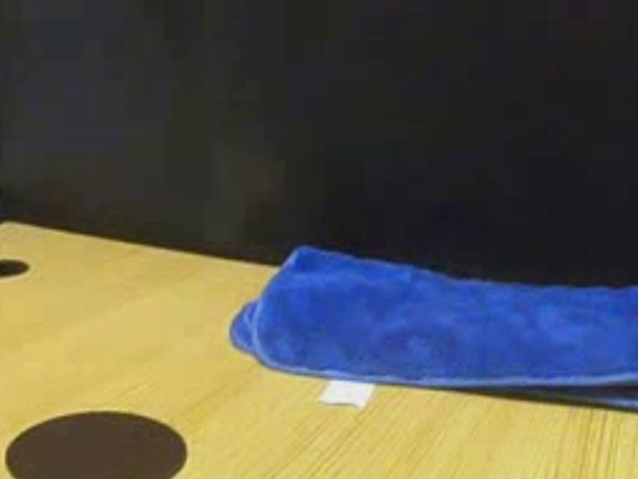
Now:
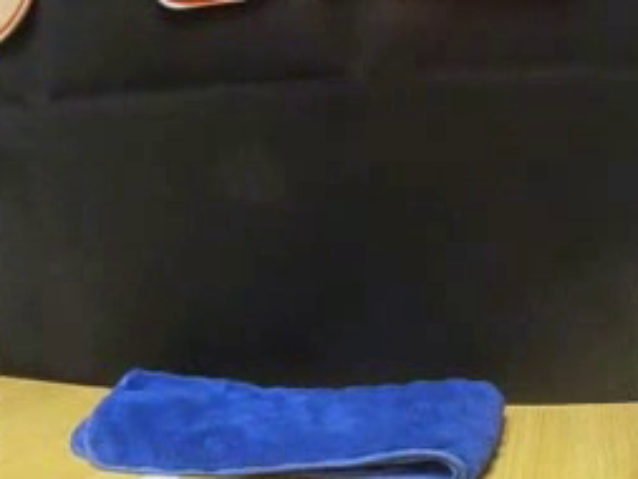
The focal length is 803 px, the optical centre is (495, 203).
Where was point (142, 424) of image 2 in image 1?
[324, 316]
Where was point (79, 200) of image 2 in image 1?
[258, 52]
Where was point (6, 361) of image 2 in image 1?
[139, 226]
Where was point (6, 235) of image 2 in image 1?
[154, 83]
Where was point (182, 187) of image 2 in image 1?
[392, 46]
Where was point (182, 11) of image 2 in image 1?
out of view
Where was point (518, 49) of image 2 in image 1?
out of view
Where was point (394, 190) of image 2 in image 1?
out of view
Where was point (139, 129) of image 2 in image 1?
out of view
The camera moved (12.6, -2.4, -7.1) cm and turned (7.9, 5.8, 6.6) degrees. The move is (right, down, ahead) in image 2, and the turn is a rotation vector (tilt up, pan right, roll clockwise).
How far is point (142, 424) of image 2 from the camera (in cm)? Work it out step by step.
In image 1: (324, 316)
Lens distortion: too large to triangulate
Depth by eye ≈ 57.5 cm
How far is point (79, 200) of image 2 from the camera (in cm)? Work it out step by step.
In image 1: (258, 52)
Lens distortion: too large to triangulate
Depth by eye ≈ 68.8 cm
